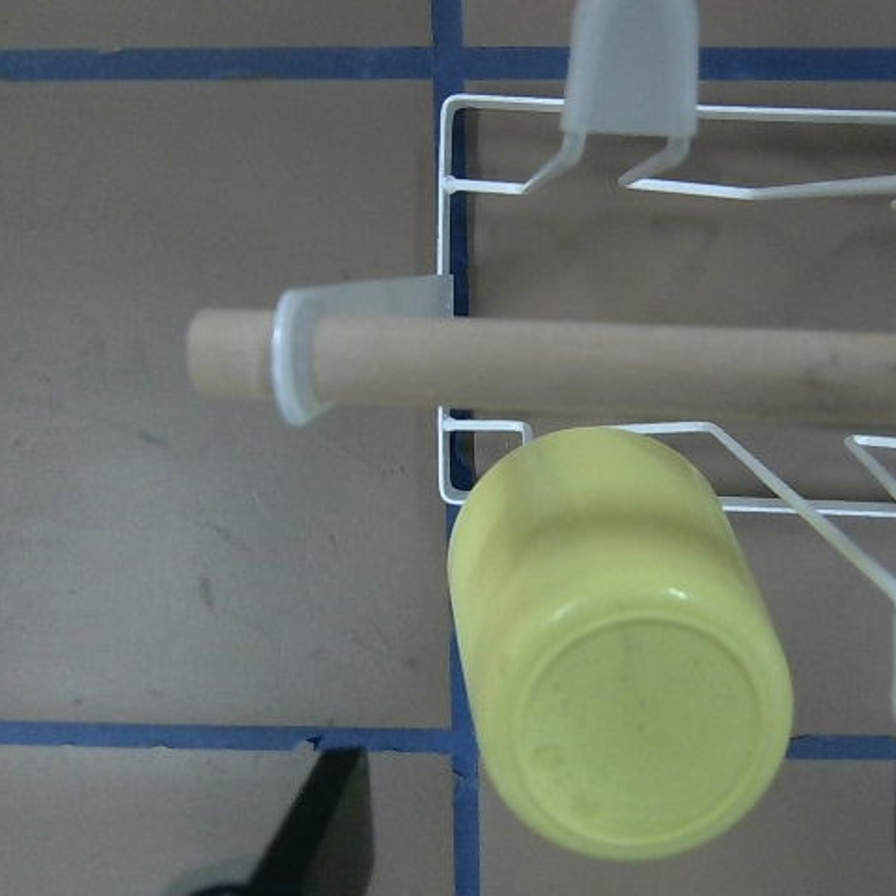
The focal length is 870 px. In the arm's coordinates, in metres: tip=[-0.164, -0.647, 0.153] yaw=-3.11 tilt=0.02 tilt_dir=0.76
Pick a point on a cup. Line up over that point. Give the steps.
Cup: at (616, 646)
Spot straight below the gripper: (627, 760)
Offset right in the image: about -0.001 m
Offset up in the image: about 0.025 m
Image right, in the arm's axes = (cos(yaw), sin(yaw)) = (cos(-3.11), sin(-3.11)) = (-1.000, -0.032)
Image up, in the arm's axes = (-sin(yaw), cos(yaw)) = (0.032, -1.000)
Move = offset right * image right + offset up * image up = -0.001 * (-1.000, -0.032) + 0.025 * (0.032, -1.000) = (0.002, -0.025) m
Goal = tip + move = (-0.164, -0.647) + (0.002, -0.025) = (-0.162, -0.672) m
Length of the move = sqrt(0.002^2 + (-0.025)^2) = 0.025 m
Lined up to begin with (within 0.02 m)? 0.025 >= 0.02, so no
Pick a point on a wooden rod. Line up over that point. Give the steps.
Wooden rod: at (710, 370)
Spot straight below the gripper: (627, 760)
Offset right in the image: about 0.011 m
Offset up in the image: about 0.072 m
Image right, in the arm's axes = (cos(yaw), sin(yaw)) = (cos(-3.11), sin(-3.11)) = (-1.000, -0.032)
Image up, in the arm's axes = (-sin(yaw), cos(yaw)) = (0.032, -1.000)
Move = offset right * image right + offset up * image up = 0.011 * (-1.000, -0.032) + 0.072 * (0.032, -1.000) = (-0.009, -0.072) m
Goal = tip + move = (-0.164, -0.647) + (-0.009, -0.072) = (-0.173, -0.719) m
Length of the move = sqrt((-0.009)^2 + (-0.072)^2) = 0.073 m
Lined up to begin with (within 0.02 m)? 0.073 >= 0.02, so no
